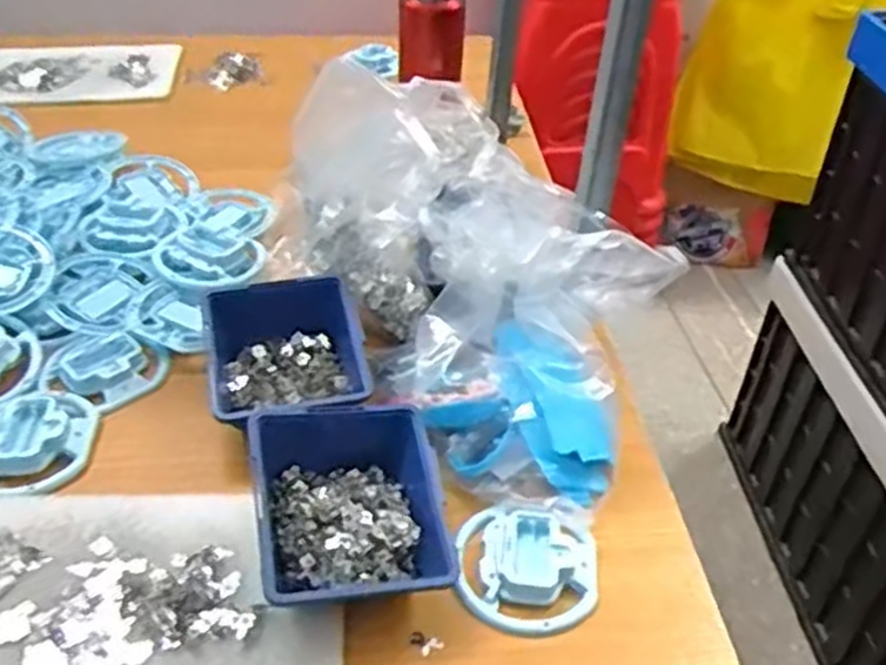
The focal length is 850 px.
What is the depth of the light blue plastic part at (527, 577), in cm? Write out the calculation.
Edges: (454, 587), (598, 587)
Real size ≈ 9.7 cm
Size in the image = 598 - 454 = 144 px
Distance = focal length · real size / size in the image = 850 · 9.7 / 144 = 57.3 cm
